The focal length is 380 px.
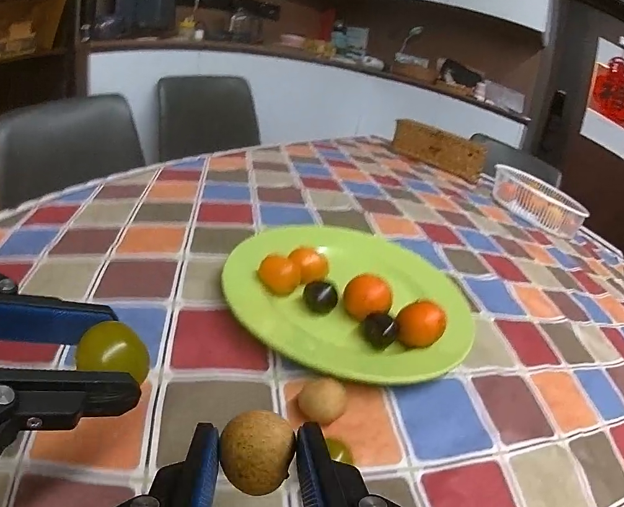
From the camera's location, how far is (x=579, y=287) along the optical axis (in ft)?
1.67

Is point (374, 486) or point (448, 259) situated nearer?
point (374, 486)

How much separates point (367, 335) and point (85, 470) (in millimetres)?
208

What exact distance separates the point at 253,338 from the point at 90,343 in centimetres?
16.2

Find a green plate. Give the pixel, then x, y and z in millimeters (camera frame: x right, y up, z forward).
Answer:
(302, 350), at (-6, -62, 242)

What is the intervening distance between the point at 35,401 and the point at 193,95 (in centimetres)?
118.0

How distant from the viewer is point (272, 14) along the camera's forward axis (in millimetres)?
1788

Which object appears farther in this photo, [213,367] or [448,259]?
[448,259]

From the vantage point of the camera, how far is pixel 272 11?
177.5 cm

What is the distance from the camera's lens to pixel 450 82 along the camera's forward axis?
6.210 feet

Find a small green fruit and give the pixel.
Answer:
(340,450)

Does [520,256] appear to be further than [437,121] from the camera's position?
No

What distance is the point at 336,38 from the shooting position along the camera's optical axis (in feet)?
7.30

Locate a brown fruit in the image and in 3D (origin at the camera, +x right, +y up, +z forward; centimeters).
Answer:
[256,452], at (-1.5, -5.7, 9.9)

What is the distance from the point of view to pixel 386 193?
647 millimetres

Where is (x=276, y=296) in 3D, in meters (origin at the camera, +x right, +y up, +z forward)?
(-0.029, -0.035, 0.309)

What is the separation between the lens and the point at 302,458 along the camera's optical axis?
0.320 feet

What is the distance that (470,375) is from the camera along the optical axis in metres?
0.28

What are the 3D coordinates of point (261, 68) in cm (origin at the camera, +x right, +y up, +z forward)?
(-16.8, 72.6, 135.4)

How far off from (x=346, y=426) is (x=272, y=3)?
84.35 inches
